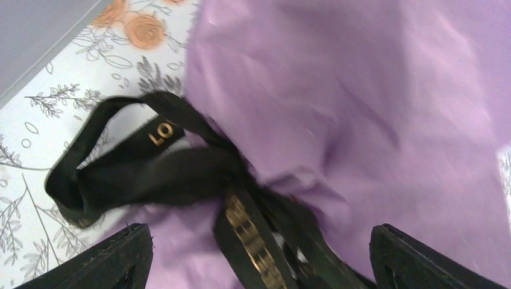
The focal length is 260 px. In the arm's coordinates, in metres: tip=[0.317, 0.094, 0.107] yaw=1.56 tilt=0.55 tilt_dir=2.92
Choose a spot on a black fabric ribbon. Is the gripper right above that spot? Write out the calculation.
Black fabric ribbon: at (171, 186)
Going straight down, the gripper lands at: (253, 221)
Offset right in the picture ≈ -0.039 m
Offset up in the picture ≈ 0.018 m
Picture right, in the arm's axes = (cos(yaw), sin(yaw)) = (cos(1.56), sin(1.56)) = (0.011, 1.000)
Picture up, in the arm's axes = (-sin(yaw), cos(yaw)) = (-1.000, 0.011)
Move = offset right * picture right + offset up * picture up = -0.039 * (0.011, 1.000) + 0.018 * (-1.000, 0.011) = (-0.018, -0.039) m
Target = tip + move = (0.317, 0.094) + (-0.018, -0.039) = (0.299, 0.055) m
Distance to move = sqrt((-0.018)^2 + (-0.039)^2) = 0.043 m
Lined up (within 0.02 m)? 0.043 >= 0.02, so no
